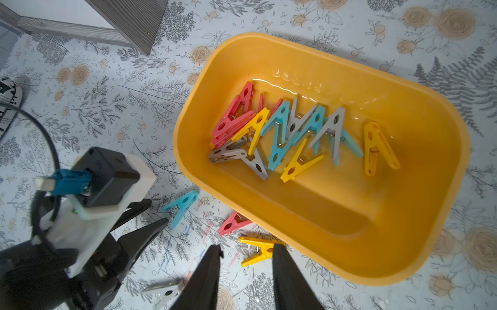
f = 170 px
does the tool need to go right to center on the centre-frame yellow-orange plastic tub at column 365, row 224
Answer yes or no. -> yes
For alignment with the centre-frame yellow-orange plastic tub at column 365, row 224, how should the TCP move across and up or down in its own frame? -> 13.3 centimeters to the right and 6.4 centimeters down
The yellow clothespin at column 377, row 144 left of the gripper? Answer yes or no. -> no
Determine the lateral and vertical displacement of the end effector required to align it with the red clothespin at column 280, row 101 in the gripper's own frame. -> 4.3 centimeters to the right and 4.5 centimeters up
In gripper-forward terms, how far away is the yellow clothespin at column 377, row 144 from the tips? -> 11.3 centimeters
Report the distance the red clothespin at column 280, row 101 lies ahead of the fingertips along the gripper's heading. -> 17.0 centimeters
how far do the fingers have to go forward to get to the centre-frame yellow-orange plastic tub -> 8.1 centimeters
